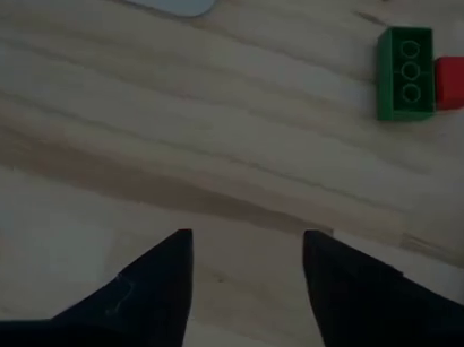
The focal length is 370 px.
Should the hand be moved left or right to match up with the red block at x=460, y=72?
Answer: right
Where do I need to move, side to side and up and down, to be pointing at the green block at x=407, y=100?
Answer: right: 12.4 cm, up: 1.8 cm
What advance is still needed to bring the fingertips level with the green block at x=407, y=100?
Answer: 16.5 cm
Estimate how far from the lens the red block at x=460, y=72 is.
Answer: 25.1 cm
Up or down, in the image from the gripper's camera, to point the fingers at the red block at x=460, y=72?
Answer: up
